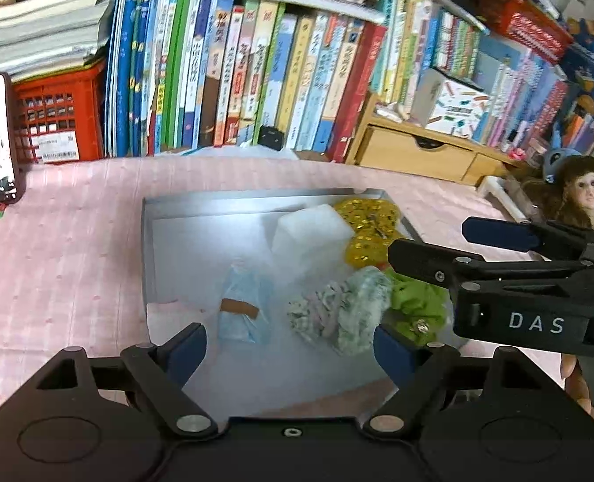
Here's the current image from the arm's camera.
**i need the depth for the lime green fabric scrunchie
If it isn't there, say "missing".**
~26.1 cm

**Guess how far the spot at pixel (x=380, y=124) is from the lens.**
~47.3 cm

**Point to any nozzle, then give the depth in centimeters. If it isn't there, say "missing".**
missing

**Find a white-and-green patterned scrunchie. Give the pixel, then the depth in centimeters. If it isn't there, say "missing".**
(x=341, y=310), 23.7 cm

